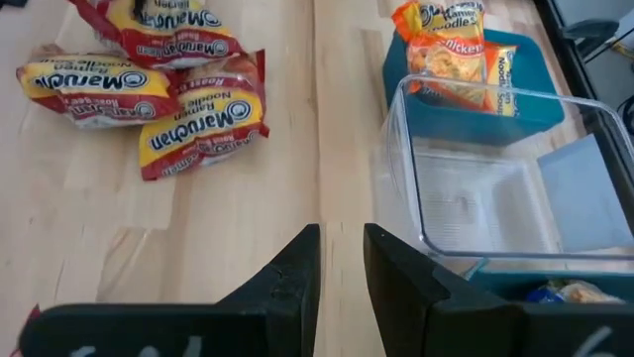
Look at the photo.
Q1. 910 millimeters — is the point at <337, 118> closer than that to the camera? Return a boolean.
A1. true

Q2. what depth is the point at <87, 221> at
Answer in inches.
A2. about 10.6 inches

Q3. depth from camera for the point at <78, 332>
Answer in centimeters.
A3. about 3.4 centimeters

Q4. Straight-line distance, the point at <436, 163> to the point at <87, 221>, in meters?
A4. about 0.350 meters

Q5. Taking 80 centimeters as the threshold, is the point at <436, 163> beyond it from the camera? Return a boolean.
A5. false

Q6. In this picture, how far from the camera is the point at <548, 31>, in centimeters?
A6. about 51.4 centimeters

